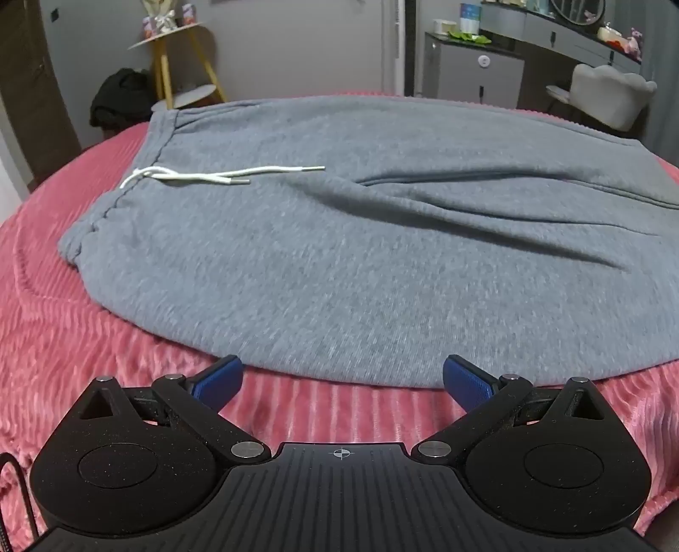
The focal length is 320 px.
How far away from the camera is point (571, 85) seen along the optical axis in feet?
3.07

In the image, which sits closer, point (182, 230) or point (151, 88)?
point (182, 230)

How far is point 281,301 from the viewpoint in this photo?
235mm

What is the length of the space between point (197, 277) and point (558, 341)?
0.981ft

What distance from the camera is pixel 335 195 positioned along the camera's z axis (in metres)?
0.29

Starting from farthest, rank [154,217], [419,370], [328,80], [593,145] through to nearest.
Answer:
[328,80], [593,145], [154,217], [419,370]

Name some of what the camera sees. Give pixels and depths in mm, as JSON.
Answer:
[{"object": "pink ribbed blanket", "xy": [85, 339], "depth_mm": 210}, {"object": "black bag", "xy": [121, 99], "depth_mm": 1233}, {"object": "white drawstring", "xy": [203, 176], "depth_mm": 321}]

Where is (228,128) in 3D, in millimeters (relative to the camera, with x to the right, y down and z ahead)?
(-169, -225, 418)

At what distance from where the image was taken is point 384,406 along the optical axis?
18.9 cm

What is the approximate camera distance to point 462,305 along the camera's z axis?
22.9 centimetres

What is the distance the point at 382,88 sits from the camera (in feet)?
5.38

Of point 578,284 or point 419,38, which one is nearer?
point 578,284

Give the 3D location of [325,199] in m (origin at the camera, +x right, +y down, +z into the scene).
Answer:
(-0.014, -0.075, 0.292)

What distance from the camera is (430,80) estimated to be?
126.2 centimetres

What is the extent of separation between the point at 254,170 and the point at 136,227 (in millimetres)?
143

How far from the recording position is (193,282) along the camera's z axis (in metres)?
0.24

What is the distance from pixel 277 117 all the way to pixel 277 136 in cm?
5.4

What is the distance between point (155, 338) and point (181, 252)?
3.29 inches
